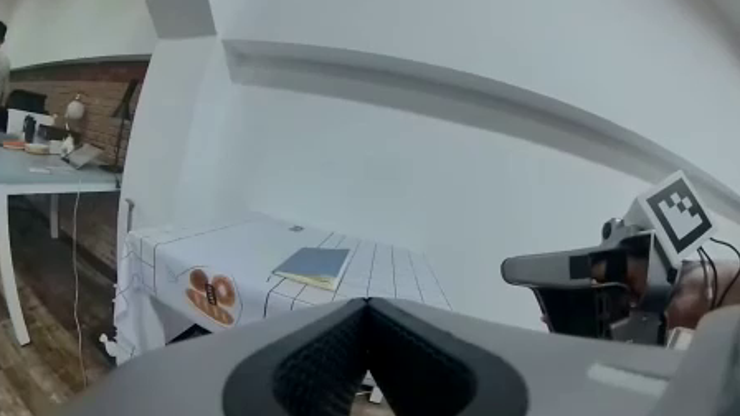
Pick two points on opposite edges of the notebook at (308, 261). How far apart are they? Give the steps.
Actual size: about 14.6 cm
Opposite edges: (289, 256), (342, 271)
Size in pixels = sqrt((342 - 289)^2 + (271 - 256)^2) = 55 px
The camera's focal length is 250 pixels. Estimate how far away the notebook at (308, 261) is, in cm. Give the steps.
Depth = focal length * actual size / size in pixels = 250 * 14.6 / 55 = 66.4 cm
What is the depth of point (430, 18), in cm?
86.0
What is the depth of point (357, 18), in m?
0.875
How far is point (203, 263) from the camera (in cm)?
45.8
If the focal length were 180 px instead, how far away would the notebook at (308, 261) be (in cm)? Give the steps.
Depth = focal length * actual size / size in pixels = 180 * 14.6 / 55 = 47.8 cm
